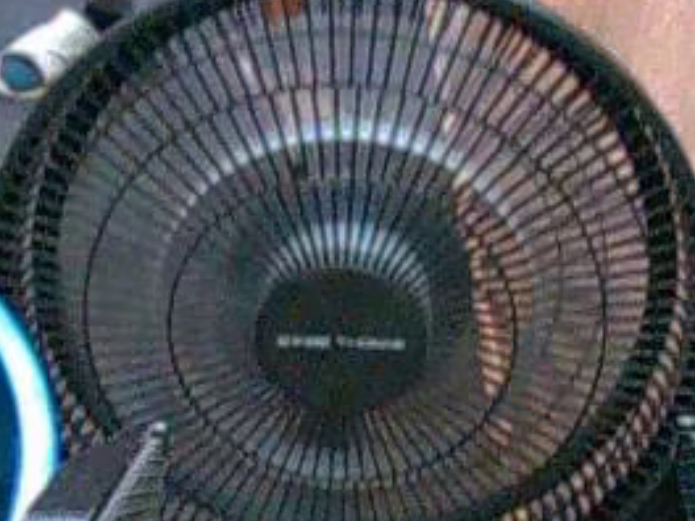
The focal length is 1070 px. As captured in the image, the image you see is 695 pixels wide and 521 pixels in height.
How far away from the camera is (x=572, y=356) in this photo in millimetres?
512

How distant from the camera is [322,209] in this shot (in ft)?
1.59

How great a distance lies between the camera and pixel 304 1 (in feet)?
1.46

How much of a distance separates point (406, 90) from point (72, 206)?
159 millimetres

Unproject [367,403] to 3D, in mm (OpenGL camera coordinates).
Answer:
(10, -71, -522)

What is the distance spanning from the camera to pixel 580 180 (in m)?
0.48

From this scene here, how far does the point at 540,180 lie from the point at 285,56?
125 millimetres

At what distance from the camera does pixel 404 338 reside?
1.663ft

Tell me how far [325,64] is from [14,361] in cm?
17.8

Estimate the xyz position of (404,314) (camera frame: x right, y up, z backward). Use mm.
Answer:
(26, -26, -503)

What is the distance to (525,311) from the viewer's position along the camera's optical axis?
50.5 centimetres

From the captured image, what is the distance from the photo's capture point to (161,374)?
1.702ft

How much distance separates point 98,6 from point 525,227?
113.9 centimetres

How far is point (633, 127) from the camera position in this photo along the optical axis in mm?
467

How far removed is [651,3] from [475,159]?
43.5cm

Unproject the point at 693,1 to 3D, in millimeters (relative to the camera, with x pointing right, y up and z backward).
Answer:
(242, 180, -768)

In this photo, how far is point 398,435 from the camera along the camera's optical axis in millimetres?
532

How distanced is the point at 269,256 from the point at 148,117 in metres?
0.08
